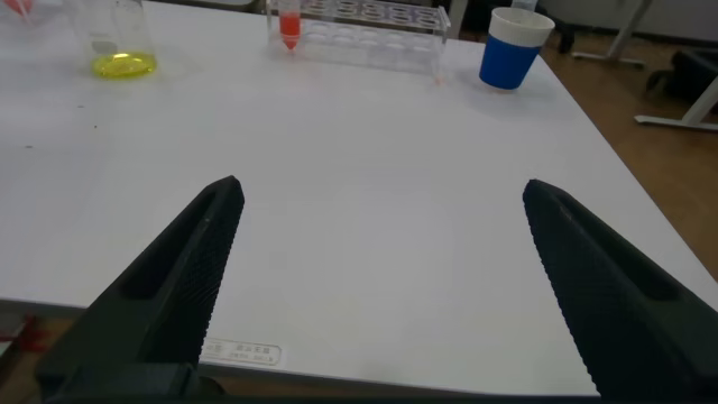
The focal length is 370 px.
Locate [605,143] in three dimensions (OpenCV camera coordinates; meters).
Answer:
(0.301, -0.075, 0.436)

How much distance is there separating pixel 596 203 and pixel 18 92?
61.1 centimetres

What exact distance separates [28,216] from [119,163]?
0.078 metres

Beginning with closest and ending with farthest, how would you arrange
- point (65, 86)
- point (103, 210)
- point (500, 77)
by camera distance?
1. point (103, 210)
2. point (65, 86)
3. point (500, 77)

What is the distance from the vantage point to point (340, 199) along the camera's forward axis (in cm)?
32.1

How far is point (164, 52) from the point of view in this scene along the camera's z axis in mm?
490

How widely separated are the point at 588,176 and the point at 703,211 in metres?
1.683

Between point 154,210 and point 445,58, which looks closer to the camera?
point 154,210

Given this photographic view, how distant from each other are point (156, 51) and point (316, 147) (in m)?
0.298

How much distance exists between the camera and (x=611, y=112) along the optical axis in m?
2.101

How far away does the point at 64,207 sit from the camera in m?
0.282

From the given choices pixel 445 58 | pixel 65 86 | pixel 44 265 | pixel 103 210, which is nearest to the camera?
pixel 44 265

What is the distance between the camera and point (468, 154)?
0.391 meters

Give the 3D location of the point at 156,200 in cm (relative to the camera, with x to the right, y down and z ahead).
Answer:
(-16.4, -0.4, 29.8)

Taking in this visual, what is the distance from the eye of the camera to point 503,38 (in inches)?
17.87

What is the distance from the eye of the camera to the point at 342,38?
1.684 feet

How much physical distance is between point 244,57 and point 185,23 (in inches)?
6.19

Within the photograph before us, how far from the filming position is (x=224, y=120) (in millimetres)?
390

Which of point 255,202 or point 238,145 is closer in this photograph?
point 255,202

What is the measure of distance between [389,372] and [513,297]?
11.1 centimetres

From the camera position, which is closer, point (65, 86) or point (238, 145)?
point (238, 145)

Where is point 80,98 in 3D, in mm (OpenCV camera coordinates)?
(-300, -117, 392)

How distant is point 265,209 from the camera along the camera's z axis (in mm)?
304
